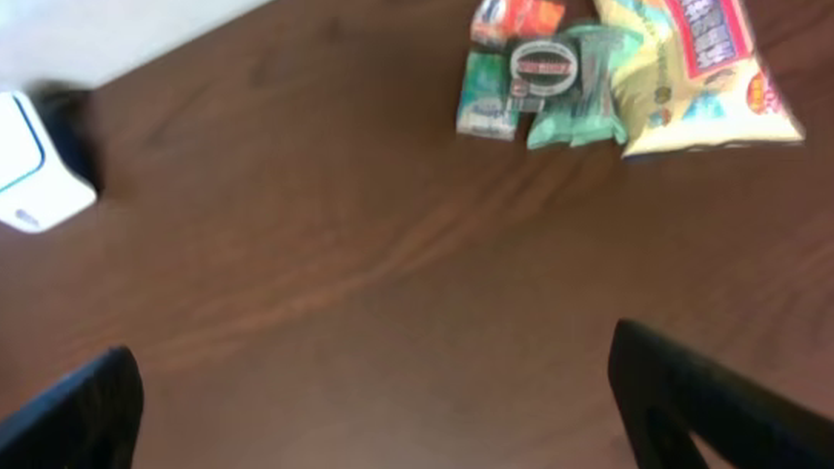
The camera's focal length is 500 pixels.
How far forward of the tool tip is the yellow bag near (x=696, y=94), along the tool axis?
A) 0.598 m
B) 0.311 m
B
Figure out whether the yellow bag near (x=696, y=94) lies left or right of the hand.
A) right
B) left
A
